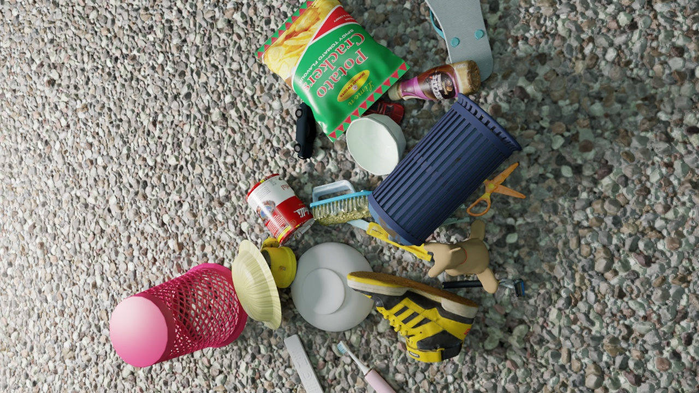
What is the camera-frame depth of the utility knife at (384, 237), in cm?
95.8
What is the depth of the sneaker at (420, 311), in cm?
90.3
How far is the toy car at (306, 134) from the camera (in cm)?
99.3
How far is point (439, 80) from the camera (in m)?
0.871
